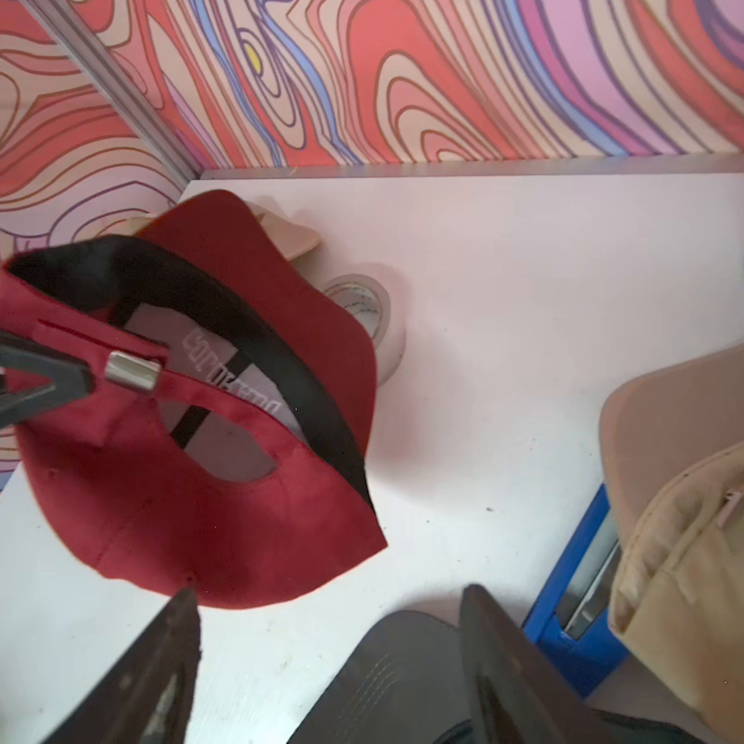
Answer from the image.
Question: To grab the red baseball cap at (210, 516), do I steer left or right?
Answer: left

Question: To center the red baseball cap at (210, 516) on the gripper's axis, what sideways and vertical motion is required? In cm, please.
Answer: left: 6.7 cm, down: 7.4 cm

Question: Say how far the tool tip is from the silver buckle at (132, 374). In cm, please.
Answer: about 14.6 cm

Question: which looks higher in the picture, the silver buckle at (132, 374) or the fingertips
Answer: the silver buckle at (132, 374)

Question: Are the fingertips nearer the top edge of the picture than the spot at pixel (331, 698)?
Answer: yes

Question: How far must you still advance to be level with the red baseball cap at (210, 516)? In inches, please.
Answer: about 4.0 in

